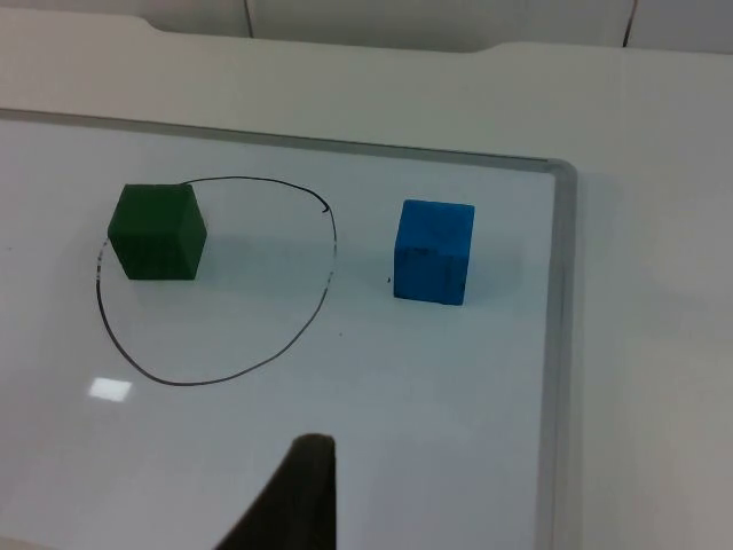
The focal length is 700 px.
the blue cube at pixel (433,251) actual length: 0.07 metres
the blue cube at pixel (433,251) width (real): 0.05 metres
the blue cube at pixel (433,251) observed depth: 0.44 metres
